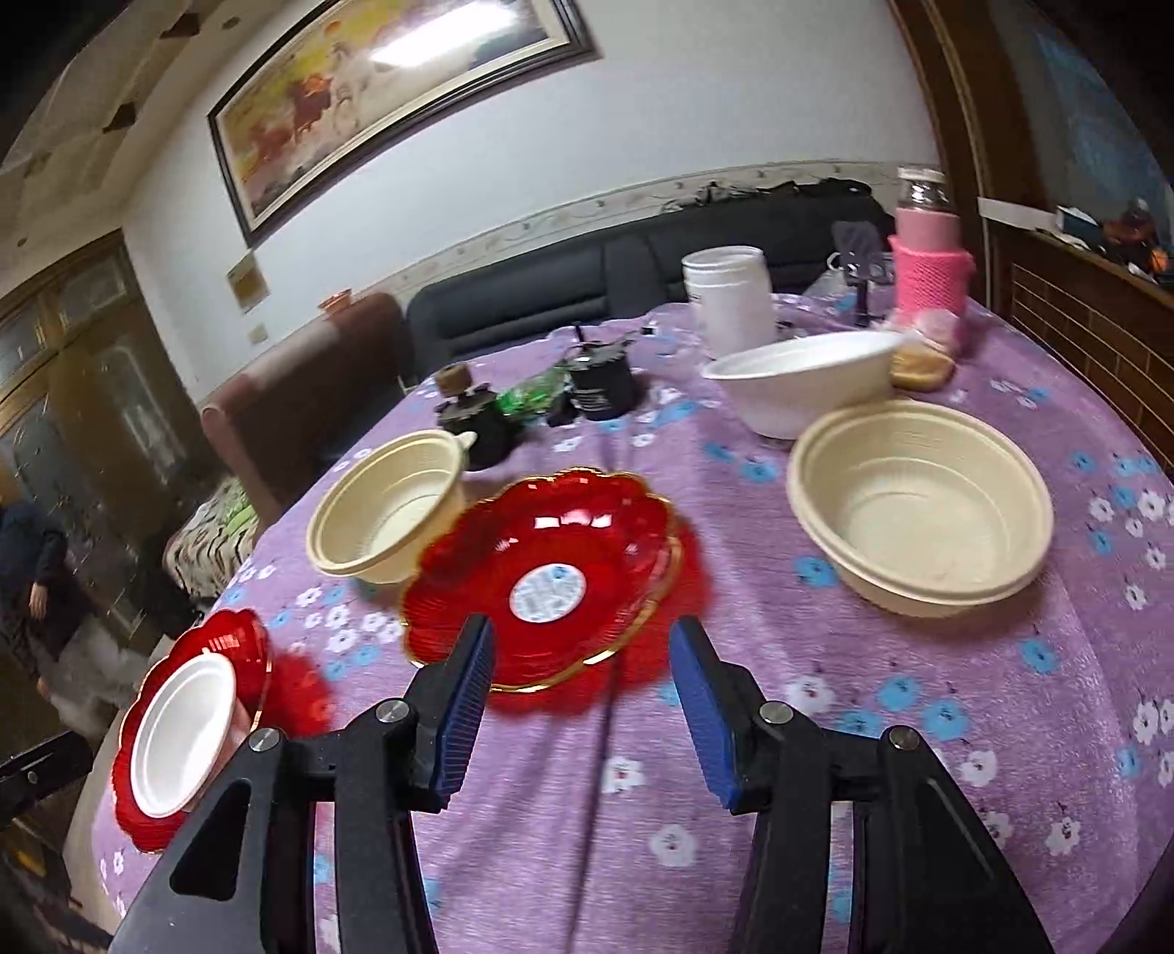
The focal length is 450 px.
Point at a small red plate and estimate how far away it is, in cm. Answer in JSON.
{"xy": [551, 580], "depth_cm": 26.2}
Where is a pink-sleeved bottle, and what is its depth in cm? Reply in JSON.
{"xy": [929, 276], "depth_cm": 27.4}
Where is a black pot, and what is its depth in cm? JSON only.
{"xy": [602, 382], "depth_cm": 38.8}
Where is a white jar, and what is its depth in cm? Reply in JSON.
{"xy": [731, 301], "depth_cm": 37.9}
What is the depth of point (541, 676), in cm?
19.0
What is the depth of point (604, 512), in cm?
27.6
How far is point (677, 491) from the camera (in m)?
0.28
